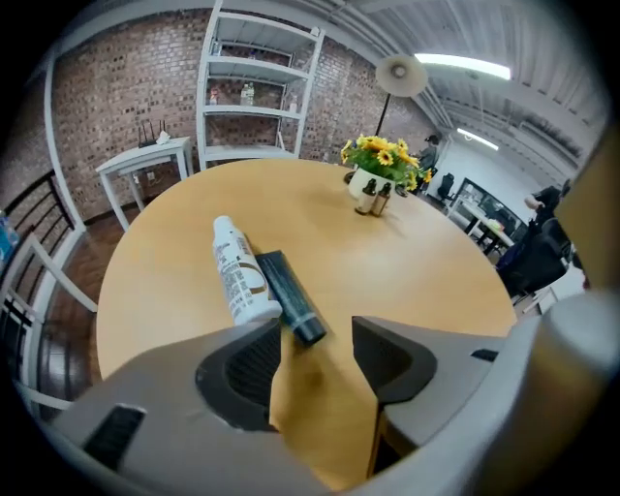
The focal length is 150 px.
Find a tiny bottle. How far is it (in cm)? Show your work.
Position in the image: (366, 199)
Endpoints: (361, 214), (373, 178)
Size in the image = sqrt((373 - 361)**2 + (214 - 178)**2) = 38 px
Actual size ~ 8.1 cm
Depth = focal length * actual size / size in the image = 150 * 8.1 / 38 = 32.0 cm
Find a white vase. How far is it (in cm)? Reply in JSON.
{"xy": [362, 176], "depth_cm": 35.3}
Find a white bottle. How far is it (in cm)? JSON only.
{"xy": [246, 290], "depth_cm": 10.5}
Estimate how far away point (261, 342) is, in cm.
8.0
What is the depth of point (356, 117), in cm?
205.8
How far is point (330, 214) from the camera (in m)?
0.29
